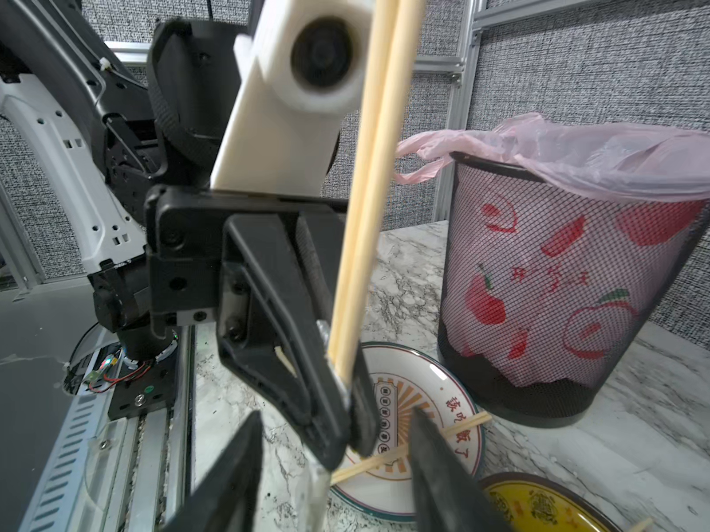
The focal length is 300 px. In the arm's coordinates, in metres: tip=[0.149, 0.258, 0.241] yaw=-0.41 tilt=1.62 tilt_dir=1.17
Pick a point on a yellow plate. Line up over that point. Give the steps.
Yellow plate: pixel (538, 505)
Where the gripper would land: (338, 428)
Error right in the image ≈ 0.043 m
Error up in the image ≈ -0.028 m
Image right, in the arm's axes = (cos(yaw), sin(yaw)) = (cos(-0.41), sin(-0.41)) = (0.917, -0.399)
Image up, in the arm's axes = (-sin(yaw), cos(yaw)) = (0.399, 0.917)
Move = error right * image right + error up * image up = 0.043 * (0.917, -0.399) + (-0.028) * (0.399, 0.917) = (0.028, -0.043) m
Target = tip + move = (0.149, 0.258) + (0.028, -0.043) = (0.177, 0.215) m
Distance to move = sqrt(0.028^2 + (-0.043)^2) = 0.051 m
Lined up before the move (within 0.02 m)? 0.051 >= 0.02, so no
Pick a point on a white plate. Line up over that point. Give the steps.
White plate: pixel (411, 379)
Where the gripper would land: (338, 428)
Error right in the image ≈ 0.093 m
Error up in the image ≈ 0.231 m
Image right, in the arm's axes = (cos(yaw), sin(yaw)) = (cos(-0.41), sin(-0.41)) = (0.917, -0.399)
Image up, in the arm's axes = (-sin(yaw), cos(yaw)) = (0.399, 0.917)
Move = error right * image right + error up * image up = 0.093 * (0.917, -0.399) + 0.231 * (0.399, 0.917) = (0.177, 0.175) m
Target = tip + move = (0.149, 0.258) + (0.177, 0.175) = (0.326, 0.433) m
Distance to move = sqrt(0.177^2 + 0.175^2) = 0.249 m
Lined up before the move (within 0.02 m)? 0.249 >= 0.02, so no
